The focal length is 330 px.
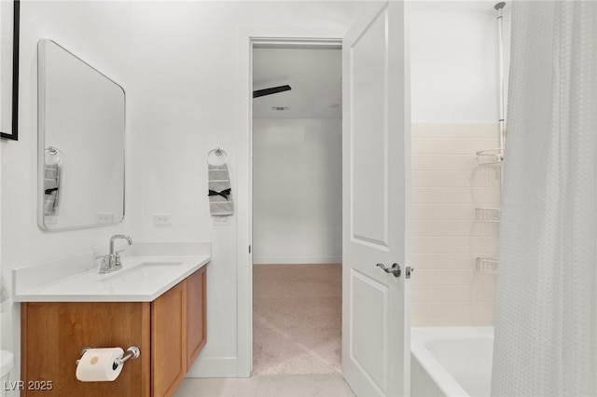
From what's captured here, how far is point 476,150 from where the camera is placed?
2.18 m

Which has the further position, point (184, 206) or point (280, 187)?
point (280, 187)

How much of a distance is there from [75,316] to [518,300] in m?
1.54

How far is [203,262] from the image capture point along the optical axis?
2.15 meters

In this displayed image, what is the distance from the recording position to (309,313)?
348cm

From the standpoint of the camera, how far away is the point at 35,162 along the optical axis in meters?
1.49

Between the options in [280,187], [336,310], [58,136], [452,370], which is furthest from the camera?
[280,187]

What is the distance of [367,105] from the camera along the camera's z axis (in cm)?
188

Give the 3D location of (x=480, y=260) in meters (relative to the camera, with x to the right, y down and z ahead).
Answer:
(1.16, 0.40, 2.13)

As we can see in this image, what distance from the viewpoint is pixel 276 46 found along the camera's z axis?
96.3 inches

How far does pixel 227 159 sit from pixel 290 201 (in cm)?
403

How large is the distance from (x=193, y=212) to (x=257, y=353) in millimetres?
1213

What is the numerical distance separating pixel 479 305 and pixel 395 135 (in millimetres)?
1386

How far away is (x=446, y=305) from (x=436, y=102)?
1.34 meters

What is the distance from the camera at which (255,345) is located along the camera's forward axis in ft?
8.96

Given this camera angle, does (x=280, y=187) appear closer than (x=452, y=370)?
No

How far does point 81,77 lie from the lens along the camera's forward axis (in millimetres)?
1774

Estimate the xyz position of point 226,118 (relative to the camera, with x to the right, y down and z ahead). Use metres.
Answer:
(-0.51, -0.56, 2.34)

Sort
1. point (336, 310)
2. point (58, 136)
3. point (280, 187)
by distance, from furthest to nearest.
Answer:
point (280, 187) > point (336, 310) > point (58, 136)

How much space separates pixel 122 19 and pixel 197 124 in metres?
0.82

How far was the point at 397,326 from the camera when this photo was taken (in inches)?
61.6

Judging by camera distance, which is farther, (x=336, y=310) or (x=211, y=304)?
(x=336, y=310)

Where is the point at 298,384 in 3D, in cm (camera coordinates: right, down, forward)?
(0, 121, 218)
